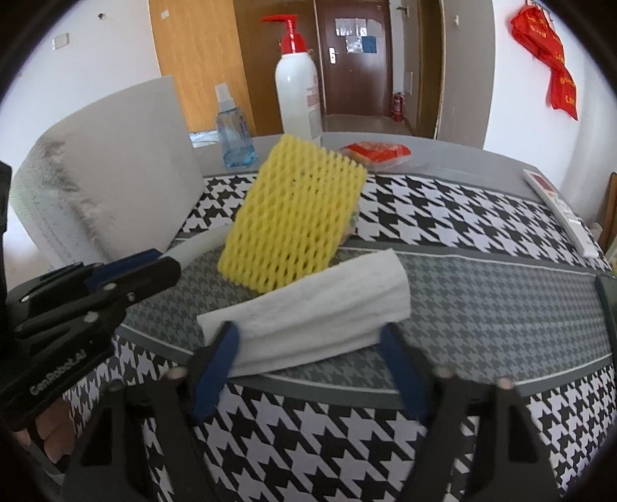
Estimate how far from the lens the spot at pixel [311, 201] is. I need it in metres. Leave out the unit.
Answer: 0.151
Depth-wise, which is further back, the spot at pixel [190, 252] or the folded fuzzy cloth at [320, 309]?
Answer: spot at pixel [190, 252]
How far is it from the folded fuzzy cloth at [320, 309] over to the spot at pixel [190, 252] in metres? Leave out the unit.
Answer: 0.096
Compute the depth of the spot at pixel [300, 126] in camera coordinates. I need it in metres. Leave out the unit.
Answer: 0.228
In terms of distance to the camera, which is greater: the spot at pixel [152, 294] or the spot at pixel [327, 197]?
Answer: spot at pixel [327, 197]
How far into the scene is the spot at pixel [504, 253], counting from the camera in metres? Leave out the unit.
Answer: 0.161
